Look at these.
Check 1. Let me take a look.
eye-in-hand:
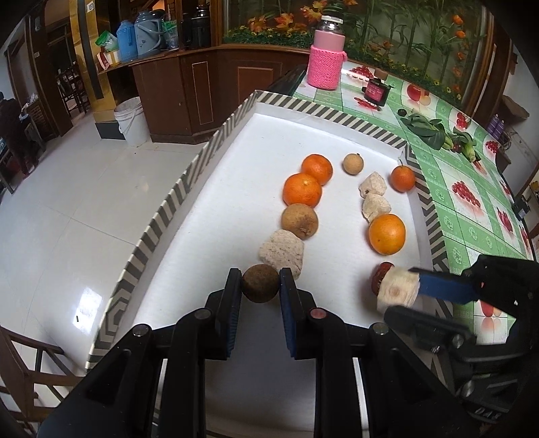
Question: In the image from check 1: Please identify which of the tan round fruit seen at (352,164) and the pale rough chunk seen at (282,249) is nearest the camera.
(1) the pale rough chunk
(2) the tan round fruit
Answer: (1)

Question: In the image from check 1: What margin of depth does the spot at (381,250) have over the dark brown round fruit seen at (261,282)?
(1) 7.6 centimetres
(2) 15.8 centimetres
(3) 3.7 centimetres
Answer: (3)

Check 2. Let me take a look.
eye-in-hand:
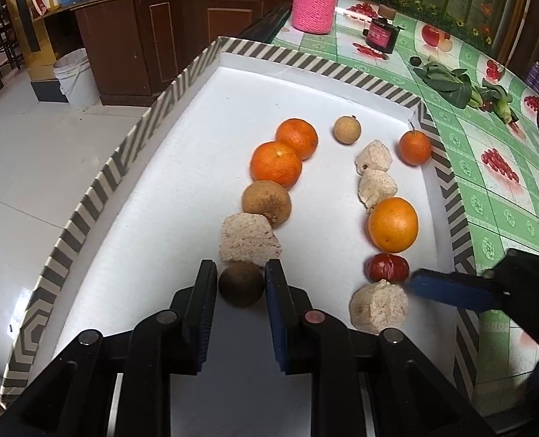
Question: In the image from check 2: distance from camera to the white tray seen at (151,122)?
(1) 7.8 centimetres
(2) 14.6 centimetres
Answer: (2)

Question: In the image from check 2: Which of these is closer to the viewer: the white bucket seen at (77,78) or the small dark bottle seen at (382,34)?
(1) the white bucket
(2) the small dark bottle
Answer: (2)

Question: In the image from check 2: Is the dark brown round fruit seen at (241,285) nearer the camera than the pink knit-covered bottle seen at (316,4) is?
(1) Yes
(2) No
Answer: (1)

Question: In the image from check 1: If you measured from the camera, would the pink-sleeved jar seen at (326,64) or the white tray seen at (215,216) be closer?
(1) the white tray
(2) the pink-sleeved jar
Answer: (1)

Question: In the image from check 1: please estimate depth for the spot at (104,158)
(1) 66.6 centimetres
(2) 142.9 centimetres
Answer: (2)

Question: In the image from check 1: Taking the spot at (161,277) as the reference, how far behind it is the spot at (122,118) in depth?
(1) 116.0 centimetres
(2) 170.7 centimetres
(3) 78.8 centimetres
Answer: (1)

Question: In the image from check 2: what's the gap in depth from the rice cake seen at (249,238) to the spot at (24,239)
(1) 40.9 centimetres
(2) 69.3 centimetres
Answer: (2)

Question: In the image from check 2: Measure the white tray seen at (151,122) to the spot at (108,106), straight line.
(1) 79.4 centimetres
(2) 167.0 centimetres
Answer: (2)

